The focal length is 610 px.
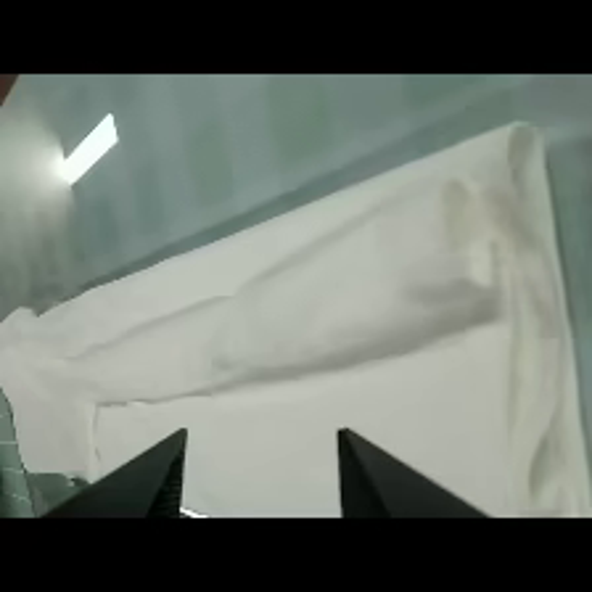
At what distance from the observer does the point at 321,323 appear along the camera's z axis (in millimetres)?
284

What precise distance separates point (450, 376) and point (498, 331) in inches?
1.12

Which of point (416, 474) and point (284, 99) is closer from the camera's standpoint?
point (416, 474)

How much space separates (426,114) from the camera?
0.213m

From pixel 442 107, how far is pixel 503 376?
9.5 centimetres

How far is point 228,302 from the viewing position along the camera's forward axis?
0.348 m

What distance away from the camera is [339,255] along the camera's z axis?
266mm

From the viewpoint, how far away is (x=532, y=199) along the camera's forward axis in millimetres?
188

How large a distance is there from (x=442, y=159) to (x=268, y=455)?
199mm

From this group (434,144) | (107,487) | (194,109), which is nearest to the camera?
(107,487)

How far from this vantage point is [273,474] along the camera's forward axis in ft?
1.142

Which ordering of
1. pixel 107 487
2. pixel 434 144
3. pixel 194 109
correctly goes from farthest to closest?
pixel 194 109 > pixel 434 144 > pixel 107 487

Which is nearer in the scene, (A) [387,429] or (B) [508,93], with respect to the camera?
(B) [508,93]

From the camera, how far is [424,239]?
0.226 meters

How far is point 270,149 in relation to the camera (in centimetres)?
28.7

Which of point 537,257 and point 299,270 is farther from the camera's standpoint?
point 299,270

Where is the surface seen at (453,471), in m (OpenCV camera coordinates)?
(0.077, 0.056, 0.239)

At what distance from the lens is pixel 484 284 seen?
8.19 inches

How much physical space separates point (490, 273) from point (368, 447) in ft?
0.249

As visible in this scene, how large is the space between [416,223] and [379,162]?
1.14 inches

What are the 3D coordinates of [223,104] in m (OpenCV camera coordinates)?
(-0.017, -0.115, 0.309)

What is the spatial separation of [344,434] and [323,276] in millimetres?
103

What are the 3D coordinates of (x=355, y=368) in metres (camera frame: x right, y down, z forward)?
(0.044, 0.018, 0.272)
